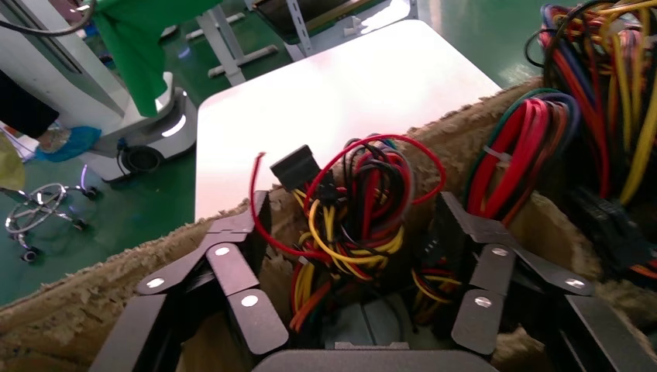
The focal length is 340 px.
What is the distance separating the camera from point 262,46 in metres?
2.449

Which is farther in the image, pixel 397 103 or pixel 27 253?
pixel 27 253

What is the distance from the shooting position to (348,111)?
2.125 feet

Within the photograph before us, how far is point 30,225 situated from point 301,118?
5.892 ft

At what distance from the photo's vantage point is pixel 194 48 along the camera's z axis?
281.7cm

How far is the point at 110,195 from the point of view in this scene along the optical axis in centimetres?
187.1

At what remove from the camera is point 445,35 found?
2.096 metres

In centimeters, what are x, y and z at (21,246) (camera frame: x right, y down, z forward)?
(-166.5, 30.3, 180.0)

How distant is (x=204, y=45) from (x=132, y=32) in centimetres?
189.8

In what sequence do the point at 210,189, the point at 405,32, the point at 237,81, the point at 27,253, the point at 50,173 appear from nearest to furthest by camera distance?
the point at 210,189 < the point at 405,32 < the point at 237,81 < the point at 27,253 < the point at 50,173

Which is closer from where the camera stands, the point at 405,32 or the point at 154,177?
the point at 405,32

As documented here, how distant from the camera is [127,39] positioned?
3.555ft

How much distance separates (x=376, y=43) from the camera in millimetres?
781

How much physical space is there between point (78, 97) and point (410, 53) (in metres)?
1.522

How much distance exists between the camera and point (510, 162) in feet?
0.543

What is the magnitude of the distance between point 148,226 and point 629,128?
5.953 feet

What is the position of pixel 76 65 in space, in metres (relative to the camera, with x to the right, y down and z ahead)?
(-1.112, -0.544, 1.462)

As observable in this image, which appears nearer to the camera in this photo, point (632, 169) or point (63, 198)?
point (632, 169)

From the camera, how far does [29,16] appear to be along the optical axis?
51.32 inches

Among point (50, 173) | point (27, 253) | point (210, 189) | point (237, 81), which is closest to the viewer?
point (210, 189)

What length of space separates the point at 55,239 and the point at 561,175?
223.8cm

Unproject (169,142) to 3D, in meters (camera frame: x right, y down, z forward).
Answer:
(-0.828, -0.244, 1.724)

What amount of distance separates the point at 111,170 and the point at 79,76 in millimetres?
523
